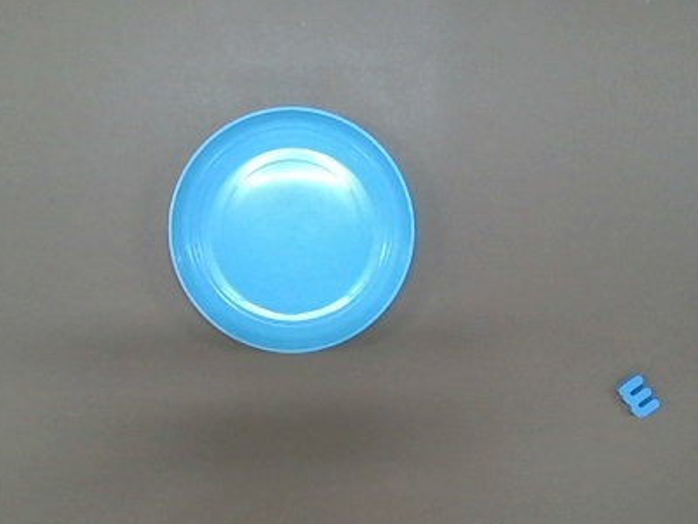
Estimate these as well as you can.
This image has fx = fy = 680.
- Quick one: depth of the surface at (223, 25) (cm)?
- I'd estimate 55 centimetres.
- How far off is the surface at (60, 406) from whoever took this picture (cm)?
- The surface at (60, 406) sits about 56 centimetres away.
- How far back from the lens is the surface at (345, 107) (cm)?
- Looks like 56 centimetres.
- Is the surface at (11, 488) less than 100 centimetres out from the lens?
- yes
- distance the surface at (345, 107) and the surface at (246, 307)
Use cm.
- Looks like 18 centimetres.
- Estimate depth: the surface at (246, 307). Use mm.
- Depth: 558 millimetres.
